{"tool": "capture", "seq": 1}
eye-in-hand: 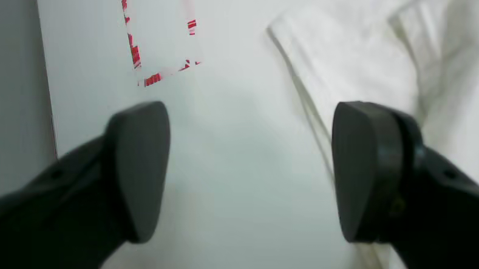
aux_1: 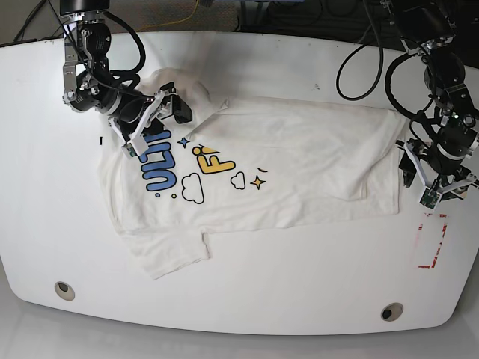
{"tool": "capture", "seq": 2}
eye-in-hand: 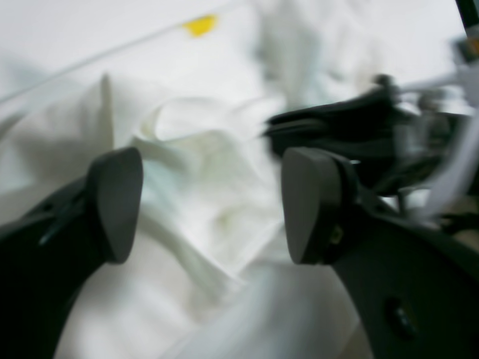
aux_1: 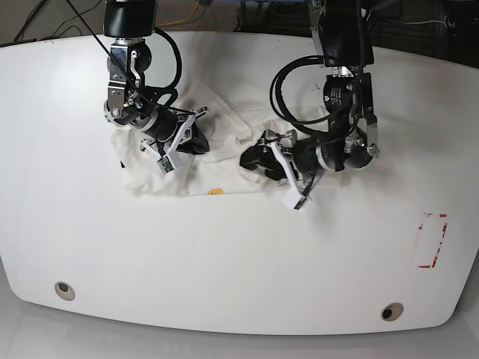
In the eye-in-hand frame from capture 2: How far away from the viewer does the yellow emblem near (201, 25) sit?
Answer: About 18.1 cm.
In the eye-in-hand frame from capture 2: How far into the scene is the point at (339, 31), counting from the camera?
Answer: That's 23.8 cm.
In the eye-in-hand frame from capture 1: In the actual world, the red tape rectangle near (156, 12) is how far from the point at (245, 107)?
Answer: Approximately 14.9 cm.
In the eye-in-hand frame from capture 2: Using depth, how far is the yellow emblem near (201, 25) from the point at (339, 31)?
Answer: Estimated: 12.6 cm.
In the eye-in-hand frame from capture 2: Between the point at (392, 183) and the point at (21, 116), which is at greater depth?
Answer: The point at (392, 183) sits farther back.
